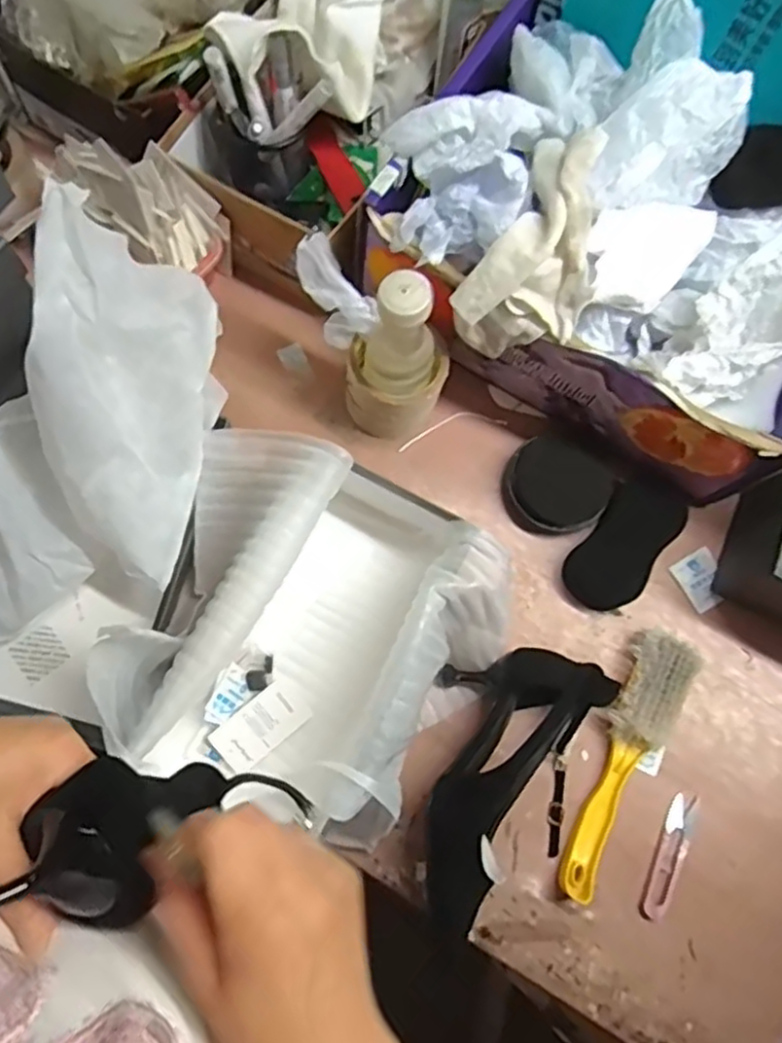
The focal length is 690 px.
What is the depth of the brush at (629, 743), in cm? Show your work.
Edge pixels: (674, 635), (559, 893)
True size across the view ≈ 23.6 cm
Size in the image = √((674 − 559)² + (893 − 635)²) = 282 px
Distance = focal length × true size ÷ size in the image = 690 × 23.6 ÷ 282 = 57.7 cm
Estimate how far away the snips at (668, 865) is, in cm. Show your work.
Edge pixels: (690, 796), (651, 921)
True size across the view ≈ 10.9 cm
Size in the image = √((690 − 651)² + (921 − 796)²) = 131 px
Distance = focal length × true size ÷ size in the image = 690 × 10.9 ÷ 131 = 57.4 cm
